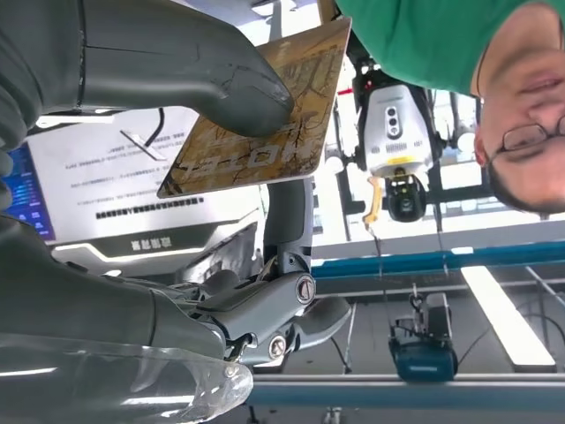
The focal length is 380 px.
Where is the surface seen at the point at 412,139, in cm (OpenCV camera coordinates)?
(48.9, -27.5, 145.6)

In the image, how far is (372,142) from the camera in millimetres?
1475

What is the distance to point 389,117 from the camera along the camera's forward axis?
57.39 inches

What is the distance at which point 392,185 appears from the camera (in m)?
1.55

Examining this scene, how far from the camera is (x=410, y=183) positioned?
5.035 feet

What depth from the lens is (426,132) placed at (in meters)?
1.45

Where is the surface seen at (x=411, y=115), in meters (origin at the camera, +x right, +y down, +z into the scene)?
(0.482, -0.362, 1.447)

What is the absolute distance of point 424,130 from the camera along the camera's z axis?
4.757 ft

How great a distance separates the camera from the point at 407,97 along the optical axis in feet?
4.74

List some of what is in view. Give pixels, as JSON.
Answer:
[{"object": "gold-brown room key card", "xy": [274, 159]}]

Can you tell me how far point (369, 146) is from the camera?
147.9cm
